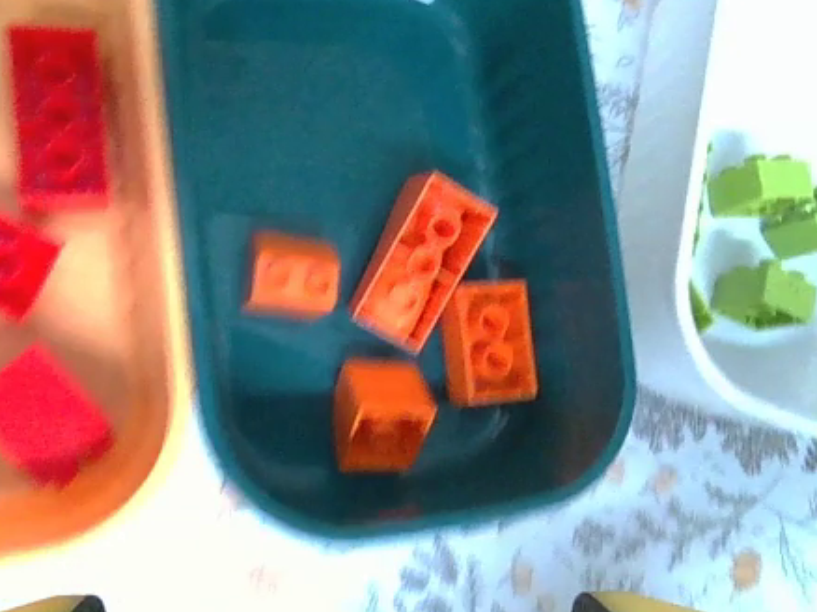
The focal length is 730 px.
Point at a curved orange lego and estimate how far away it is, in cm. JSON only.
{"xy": [295, 271], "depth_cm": 27.4}
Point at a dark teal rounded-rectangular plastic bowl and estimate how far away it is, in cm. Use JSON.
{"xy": [349, 53], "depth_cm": 32.1}
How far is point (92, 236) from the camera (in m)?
0.278
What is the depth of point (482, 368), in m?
0.301
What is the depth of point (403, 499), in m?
0.268
